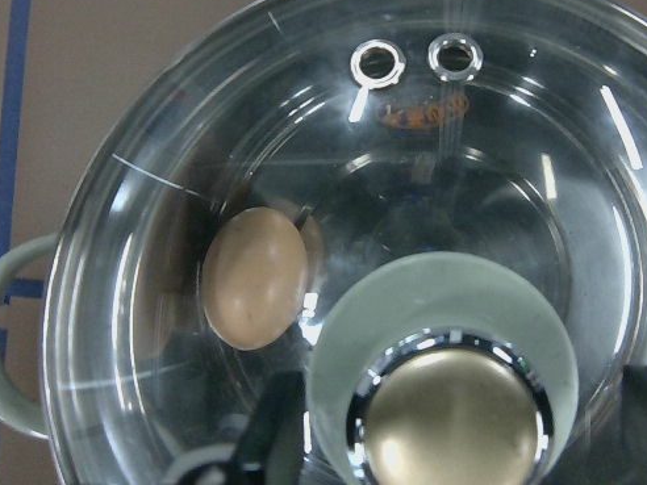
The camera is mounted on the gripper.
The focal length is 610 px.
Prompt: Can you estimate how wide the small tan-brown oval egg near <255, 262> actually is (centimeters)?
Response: The span of the small tan-brown oval egg near <255, 262> from edge to edge is 4 cm.

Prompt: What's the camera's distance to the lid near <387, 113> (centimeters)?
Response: The distance from the camera to the lid near <387, 113> is 26 cm.

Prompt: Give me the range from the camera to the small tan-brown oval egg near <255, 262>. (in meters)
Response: The small tan-brown oval egg near <255, 262> appears at a camera distance of 0.25 m.

